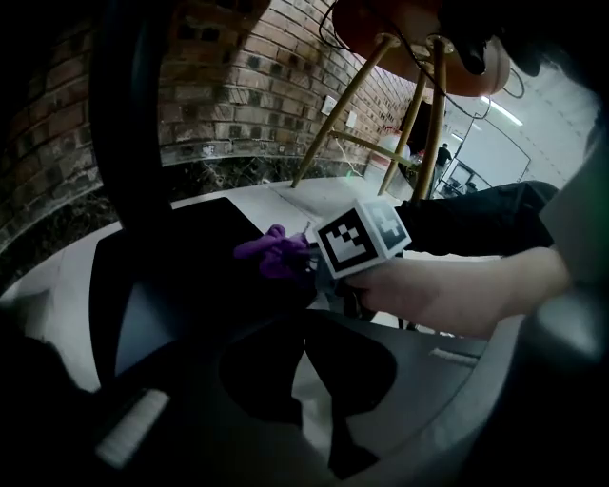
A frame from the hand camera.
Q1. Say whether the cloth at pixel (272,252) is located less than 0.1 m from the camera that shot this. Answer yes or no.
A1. no

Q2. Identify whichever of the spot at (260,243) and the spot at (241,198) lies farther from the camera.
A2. spot at (241,198)

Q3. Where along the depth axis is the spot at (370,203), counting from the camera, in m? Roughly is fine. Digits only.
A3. 0.13

